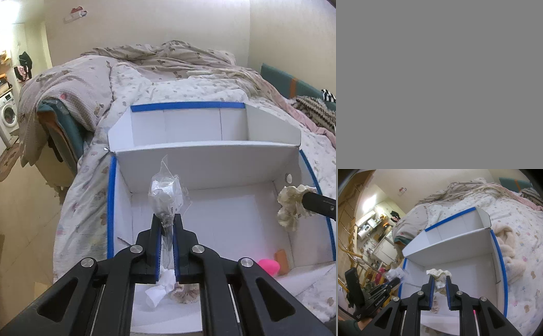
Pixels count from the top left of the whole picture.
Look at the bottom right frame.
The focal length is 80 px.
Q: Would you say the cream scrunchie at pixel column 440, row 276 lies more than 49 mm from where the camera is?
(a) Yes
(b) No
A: (a)
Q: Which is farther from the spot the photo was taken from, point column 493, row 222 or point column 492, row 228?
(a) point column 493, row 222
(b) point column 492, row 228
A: (a)
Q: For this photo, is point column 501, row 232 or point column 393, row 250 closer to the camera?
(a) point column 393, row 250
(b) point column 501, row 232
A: (b)
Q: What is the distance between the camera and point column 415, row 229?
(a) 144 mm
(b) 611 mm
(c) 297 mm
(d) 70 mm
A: (b)
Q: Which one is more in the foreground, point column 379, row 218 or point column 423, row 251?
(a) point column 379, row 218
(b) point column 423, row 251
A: (b)
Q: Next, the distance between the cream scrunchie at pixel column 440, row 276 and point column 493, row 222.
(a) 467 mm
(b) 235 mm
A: (a)
